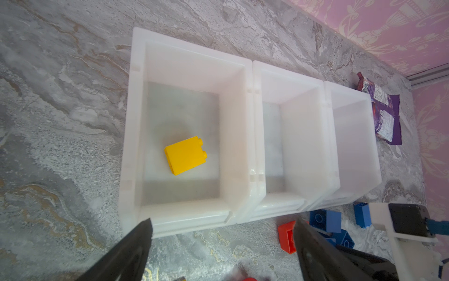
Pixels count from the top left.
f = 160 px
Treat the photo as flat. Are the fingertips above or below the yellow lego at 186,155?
In the photo, the fingertips are below the yellow lego at 186,155.
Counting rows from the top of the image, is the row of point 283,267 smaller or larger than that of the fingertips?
The row number is larger for point 283,267.
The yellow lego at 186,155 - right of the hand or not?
No
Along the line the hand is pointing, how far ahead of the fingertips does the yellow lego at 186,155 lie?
I'd say 3.7 inches.
